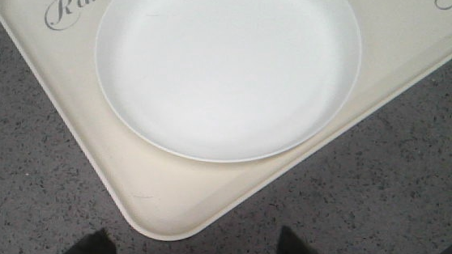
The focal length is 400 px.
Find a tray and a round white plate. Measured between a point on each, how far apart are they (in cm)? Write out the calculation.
Tray: pixel (170, 195), depth ~ 26.1 cm
Round white plate: pixel (226, 79), depth ~ 28.8 cm
Difference in the image plane ~ 9.1 cm
Depth difference = 28.8 - 26.1 = 2.7 cm
Distance = sqrt(difference in the image plane**2 + depth difference**2) = sqrt(9.1**2 + 2.7**2) = 9.5 cm
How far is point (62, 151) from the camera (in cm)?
27.8
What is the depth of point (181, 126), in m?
0.277
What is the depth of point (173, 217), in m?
0.255
